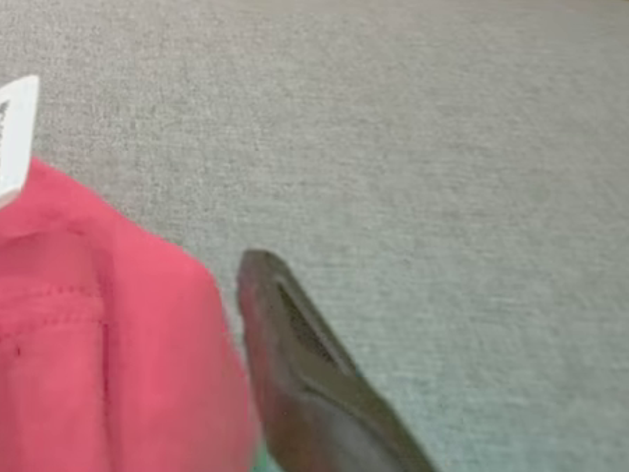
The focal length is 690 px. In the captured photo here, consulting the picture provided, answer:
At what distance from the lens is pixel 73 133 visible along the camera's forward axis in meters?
0.171

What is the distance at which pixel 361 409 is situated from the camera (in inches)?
3.29

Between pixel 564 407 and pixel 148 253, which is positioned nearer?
pixel 148 253

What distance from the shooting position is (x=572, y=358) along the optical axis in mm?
167

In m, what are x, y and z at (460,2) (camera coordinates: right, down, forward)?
(0.054, -0.090, 0.291)

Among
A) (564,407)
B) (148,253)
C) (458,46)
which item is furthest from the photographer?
(458,46)

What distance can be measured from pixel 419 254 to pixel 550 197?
0.047 m

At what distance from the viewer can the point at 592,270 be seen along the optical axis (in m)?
0.187

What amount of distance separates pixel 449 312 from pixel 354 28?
123 millimetres

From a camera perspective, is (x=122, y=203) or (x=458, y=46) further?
(x=458, y=46)

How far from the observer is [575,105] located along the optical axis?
0.785 ft

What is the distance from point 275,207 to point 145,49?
0.246 feet

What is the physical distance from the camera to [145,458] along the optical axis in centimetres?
10.2

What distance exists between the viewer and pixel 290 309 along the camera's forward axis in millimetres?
97

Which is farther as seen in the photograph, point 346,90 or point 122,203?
point 346,90

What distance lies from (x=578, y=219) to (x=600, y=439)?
0.062 metres

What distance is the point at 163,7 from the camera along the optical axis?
23.6cm

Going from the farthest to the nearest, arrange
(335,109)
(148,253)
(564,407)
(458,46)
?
(458,46) → (335,109) → (564,407) → (148,253)

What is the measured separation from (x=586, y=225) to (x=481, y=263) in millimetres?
35

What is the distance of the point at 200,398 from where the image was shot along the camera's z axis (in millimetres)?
112

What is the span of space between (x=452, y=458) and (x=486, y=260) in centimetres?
5.3

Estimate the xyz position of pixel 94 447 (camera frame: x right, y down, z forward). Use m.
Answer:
(-0.031, 0.032, 0.098)

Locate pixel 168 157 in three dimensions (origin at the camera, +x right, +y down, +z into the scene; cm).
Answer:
(-3.6, -2.0, 17.3)
